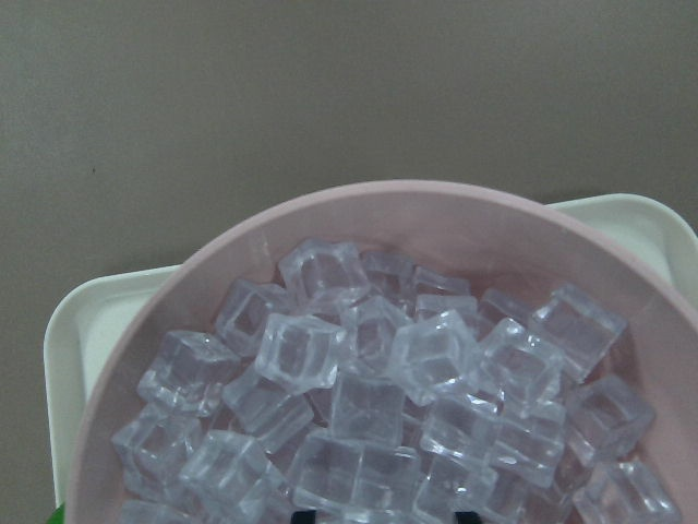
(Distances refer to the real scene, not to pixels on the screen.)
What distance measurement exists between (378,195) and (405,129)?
4.54 inches

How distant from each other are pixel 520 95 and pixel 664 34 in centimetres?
7.2

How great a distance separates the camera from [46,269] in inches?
10.52

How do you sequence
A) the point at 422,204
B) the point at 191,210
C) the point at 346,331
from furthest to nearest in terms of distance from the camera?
the point at 191,210, the point at 346,331, the point at 422,204

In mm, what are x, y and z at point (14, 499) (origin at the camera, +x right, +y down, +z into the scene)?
(-172, 121, 259)

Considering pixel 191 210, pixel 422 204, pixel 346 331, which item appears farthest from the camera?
pixel 191 210

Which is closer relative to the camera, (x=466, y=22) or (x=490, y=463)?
(x=490, y=463)

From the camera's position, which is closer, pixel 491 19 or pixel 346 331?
pixel 346 331

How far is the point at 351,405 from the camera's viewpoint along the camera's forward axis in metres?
0.173

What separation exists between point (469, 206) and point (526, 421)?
0.252 ft

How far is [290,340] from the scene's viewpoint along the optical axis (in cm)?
17.4

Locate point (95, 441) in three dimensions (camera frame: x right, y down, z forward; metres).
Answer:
(-0.077, 0.054, 0.154)

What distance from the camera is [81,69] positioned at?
0.900 ft

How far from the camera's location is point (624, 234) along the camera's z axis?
0.753 feet

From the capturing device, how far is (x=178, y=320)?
165 mm

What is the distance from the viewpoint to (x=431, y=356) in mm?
170

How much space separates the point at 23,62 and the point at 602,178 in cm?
31.0

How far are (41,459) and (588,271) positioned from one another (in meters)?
0.272

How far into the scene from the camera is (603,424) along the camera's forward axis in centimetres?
17.1

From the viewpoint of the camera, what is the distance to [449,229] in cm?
17.0

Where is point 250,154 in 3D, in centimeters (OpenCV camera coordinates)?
(-5.0, -5.6, 25.9)

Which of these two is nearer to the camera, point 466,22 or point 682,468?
point 682,468

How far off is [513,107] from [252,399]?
0.180 metres
